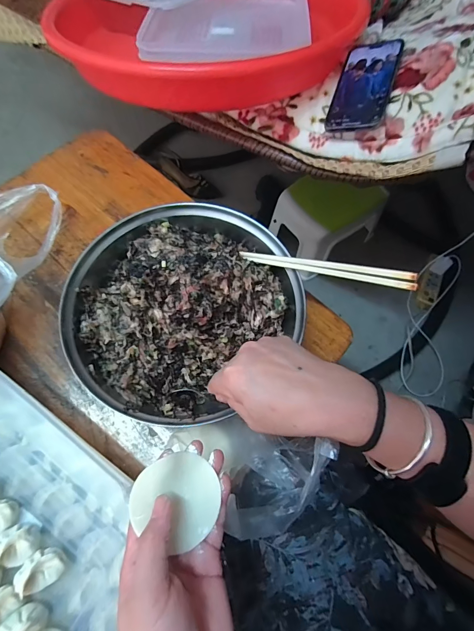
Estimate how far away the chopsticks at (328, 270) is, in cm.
37.9
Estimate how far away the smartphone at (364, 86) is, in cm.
47.9
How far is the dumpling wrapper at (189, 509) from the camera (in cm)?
26.7
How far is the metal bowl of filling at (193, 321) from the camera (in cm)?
41.1
